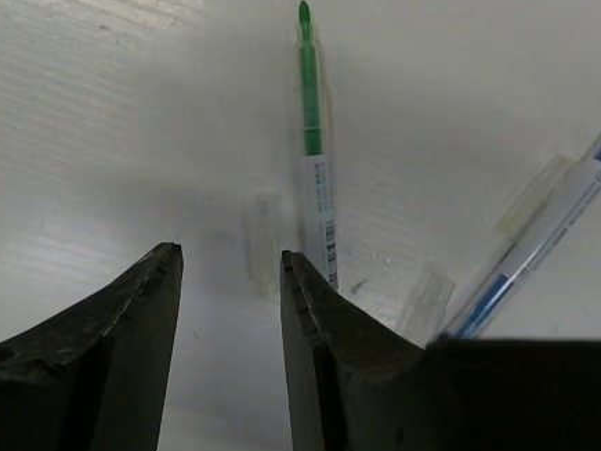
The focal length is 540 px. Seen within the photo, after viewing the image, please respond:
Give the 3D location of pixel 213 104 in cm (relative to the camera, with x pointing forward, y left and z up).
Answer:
(16.3, 2.7, 3.7)

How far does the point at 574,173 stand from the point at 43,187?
17.5 cm

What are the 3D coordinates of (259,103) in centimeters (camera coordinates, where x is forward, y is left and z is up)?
(16.6, 1.3, 3.8)

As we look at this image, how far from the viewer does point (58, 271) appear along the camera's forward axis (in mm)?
169

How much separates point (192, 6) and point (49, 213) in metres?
0.077

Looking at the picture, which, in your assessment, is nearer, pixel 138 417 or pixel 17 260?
pixel 138 417

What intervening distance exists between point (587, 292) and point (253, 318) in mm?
123

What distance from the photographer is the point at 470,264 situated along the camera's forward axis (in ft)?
0.642

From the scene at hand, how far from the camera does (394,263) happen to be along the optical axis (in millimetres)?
190

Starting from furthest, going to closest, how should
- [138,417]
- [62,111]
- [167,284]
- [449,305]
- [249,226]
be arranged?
[449,305] → [249,226] → [62,111] → [167,284] → [138,417]

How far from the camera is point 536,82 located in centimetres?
18.1

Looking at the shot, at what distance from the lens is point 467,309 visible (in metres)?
0.200

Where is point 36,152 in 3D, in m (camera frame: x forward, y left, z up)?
(0.157, 0.080, 0.022)

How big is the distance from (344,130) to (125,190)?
0.072 meters

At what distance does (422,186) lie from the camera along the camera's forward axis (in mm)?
184

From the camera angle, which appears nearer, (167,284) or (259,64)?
(167,284)

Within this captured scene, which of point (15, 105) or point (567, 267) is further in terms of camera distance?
point (567, 267)

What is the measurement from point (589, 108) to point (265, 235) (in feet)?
0.379

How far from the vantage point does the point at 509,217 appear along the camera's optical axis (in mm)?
193

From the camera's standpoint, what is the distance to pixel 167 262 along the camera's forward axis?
133mm

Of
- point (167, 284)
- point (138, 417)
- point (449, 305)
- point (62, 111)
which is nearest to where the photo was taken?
point (138, 417)

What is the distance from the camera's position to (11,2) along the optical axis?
0.144 metres
